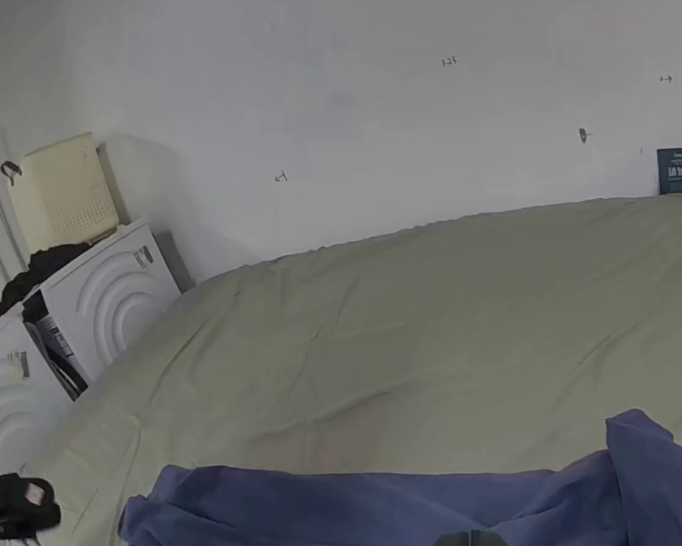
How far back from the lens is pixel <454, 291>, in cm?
68.8 centimeters
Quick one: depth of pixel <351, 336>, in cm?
67.2 centimeters
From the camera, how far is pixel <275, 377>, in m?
0.642 meters
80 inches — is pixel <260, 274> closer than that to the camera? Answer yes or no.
yes
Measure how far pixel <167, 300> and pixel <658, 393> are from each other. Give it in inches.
65.3 inches
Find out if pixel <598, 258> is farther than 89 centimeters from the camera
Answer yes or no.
no
